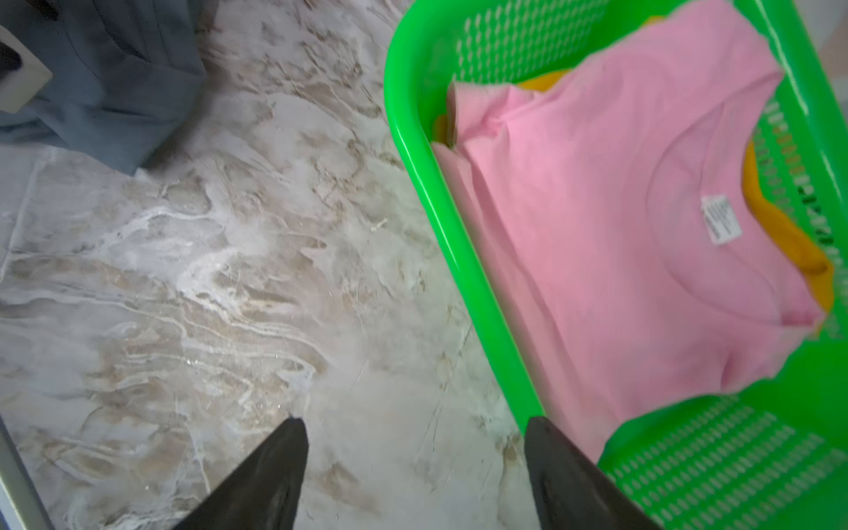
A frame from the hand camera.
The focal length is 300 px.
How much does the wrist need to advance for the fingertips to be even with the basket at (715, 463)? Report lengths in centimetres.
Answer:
Roughly 7.7 cm.
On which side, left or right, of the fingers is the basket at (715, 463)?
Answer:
Right.
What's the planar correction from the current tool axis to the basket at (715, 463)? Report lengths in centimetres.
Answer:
Right by 22.4 cm, then down by 13.9 cm.
